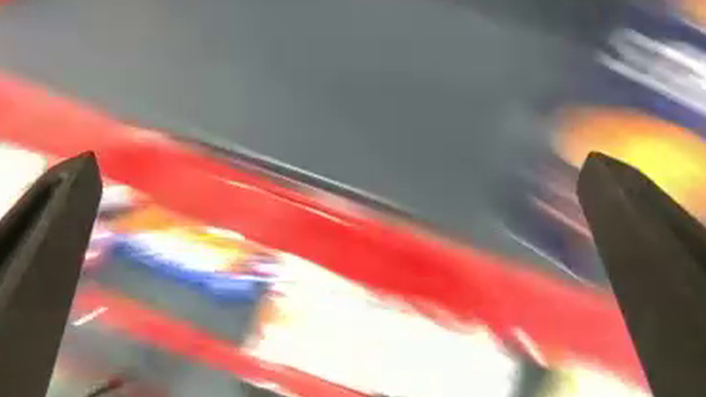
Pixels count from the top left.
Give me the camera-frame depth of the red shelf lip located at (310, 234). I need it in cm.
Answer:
30.2 centimeters
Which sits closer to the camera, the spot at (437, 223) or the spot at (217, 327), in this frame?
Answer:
the spot at (437, 223)
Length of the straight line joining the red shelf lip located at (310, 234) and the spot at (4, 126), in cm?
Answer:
16.7 centimeters
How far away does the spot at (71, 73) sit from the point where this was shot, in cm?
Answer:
31.1 centimeters
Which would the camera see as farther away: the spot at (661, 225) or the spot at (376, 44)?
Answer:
the spot at (376, 44)
